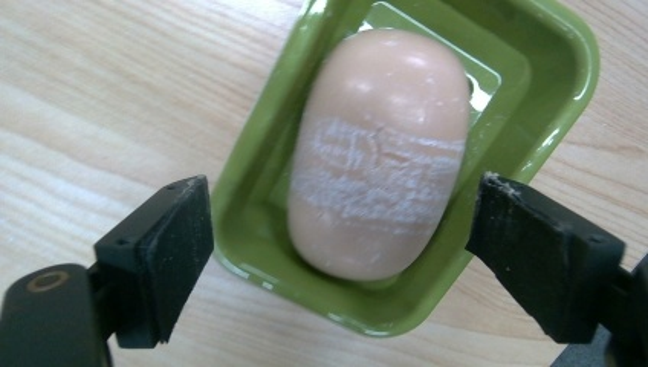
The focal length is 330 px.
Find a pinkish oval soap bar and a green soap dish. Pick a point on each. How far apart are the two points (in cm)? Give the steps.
Pinkish oval soap bar: at (381, 153), depth ≈ 10.7 cm
Green soap dish: at (567, 84), depth ≈ 10.6 cm
Difference across the image ≈ 6.4 cm
Depth difference = 10.7 − 10.6 = 0.1 cm
Straight-line distance = √(difference across the image² + depth difference²) = √(6.4² + 0.1²) = 6.4 cm
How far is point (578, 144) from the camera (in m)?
0.143
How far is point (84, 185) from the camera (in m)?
0.150
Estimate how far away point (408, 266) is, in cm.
13.5
